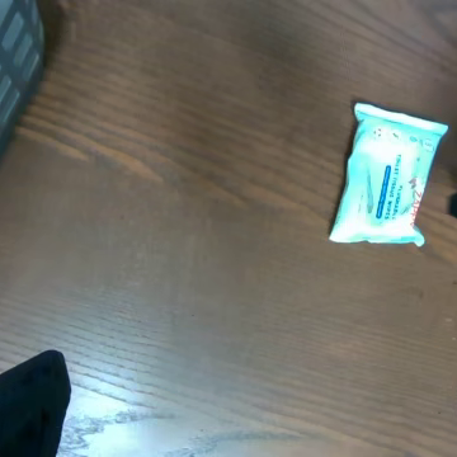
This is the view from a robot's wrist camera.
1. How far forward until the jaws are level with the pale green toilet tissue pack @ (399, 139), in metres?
0.294 metres.
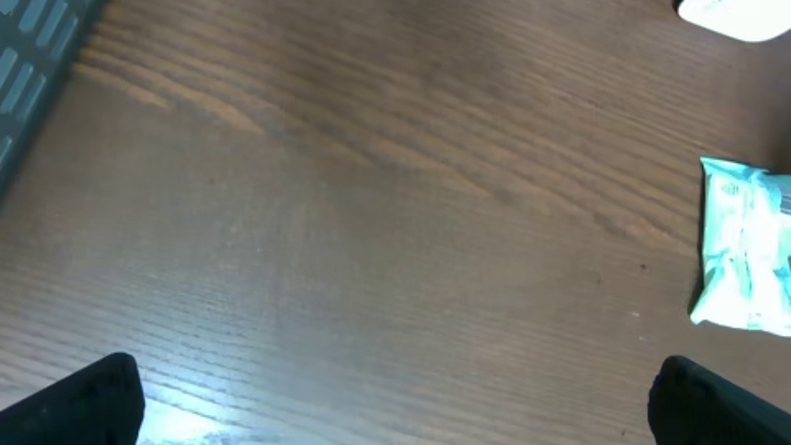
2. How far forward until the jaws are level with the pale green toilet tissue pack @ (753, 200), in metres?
0.313 metres.
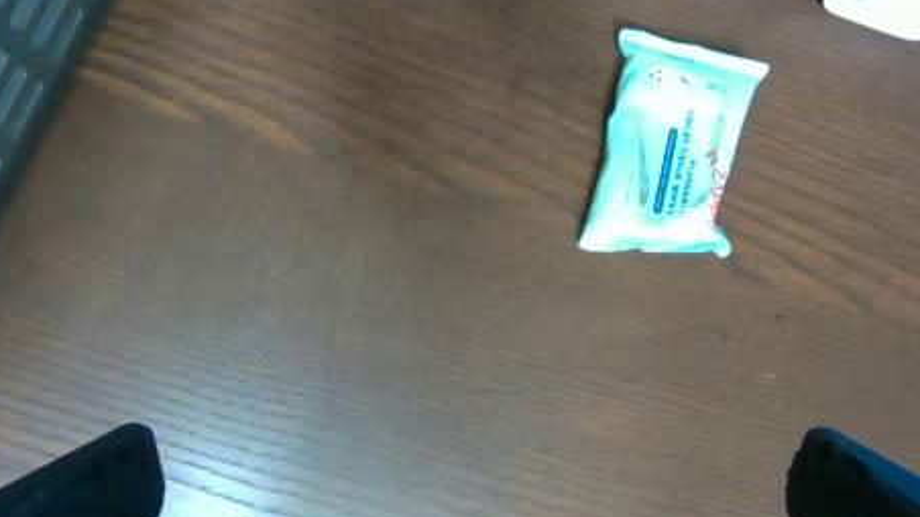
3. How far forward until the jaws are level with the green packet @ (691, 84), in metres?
0.294 metres.
